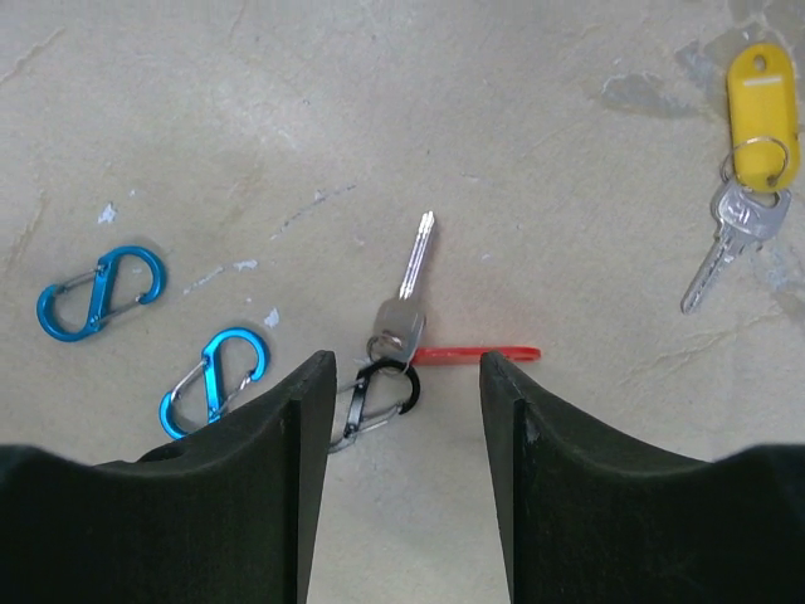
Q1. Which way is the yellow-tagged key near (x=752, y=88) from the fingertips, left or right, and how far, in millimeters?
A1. It's 116 millimeters to the right.

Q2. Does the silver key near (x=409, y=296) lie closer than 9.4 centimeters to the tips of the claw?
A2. Yes.

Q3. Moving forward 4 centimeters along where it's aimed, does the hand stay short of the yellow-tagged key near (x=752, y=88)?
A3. Yes.

